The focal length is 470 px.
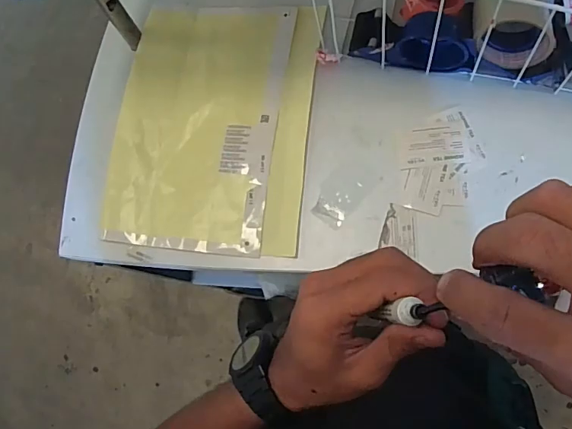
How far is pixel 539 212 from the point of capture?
0.15m

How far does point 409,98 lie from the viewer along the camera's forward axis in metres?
0.52

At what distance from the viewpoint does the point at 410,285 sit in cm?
24.1

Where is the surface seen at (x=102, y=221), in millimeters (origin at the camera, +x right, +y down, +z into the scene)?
(-232, 10, 553)

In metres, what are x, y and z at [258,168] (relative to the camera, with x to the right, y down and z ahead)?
(-0.032, -0.051, 0.529)

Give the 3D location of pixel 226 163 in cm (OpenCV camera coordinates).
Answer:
(-6.9, -5.7, 53.7)

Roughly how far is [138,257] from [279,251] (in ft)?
0.58

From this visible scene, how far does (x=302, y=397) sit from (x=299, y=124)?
0.33 meters

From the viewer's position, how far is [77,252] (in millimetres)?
549

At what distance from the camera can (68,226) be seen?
0.56 meters

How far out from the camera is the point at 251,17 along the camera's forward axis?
1.872 feet

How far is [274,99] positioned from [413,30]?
0.18 m

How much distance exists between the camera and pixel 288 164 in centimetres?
52.5

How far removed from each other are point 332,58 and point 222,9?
183 mm

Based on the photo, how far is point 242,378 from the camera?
30.2cm

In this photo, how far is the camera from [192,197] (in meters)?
0.53
